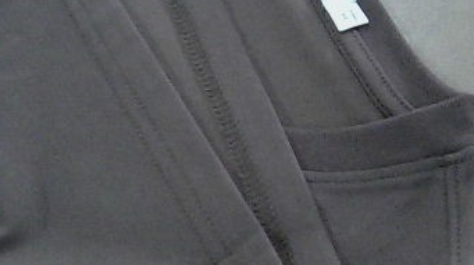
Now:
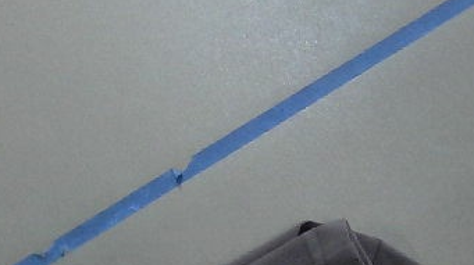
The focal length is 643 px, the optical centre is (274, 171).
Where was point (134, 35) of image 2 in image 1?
out of view
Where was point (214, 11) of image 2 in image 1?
out of view
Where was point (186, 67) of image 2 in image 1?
out of view
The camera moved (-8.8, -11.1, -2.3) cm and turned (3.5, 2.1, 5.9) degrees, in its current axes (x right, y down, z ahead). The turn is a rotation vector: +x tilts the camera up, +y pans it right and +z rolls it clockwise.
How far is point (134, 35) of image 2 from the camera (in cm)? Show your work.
Match in image 1: out of view, so can't triangulate
Depth: about 35.6 cm
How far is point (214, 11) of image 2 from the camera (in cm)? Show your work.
Match in image 1: out of view, so can't triangulate
Depth: about 35.4 cm
